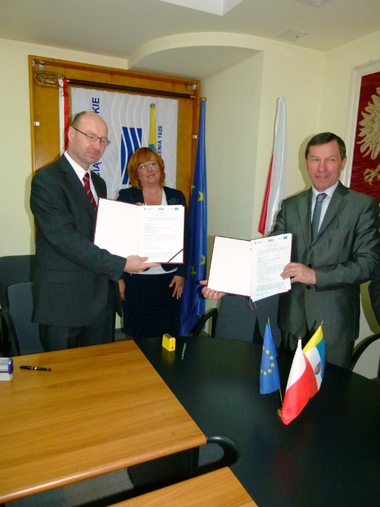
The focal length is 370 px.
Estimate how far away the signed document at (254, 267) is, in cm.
153.0
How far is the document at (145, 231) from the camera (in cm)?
160.0
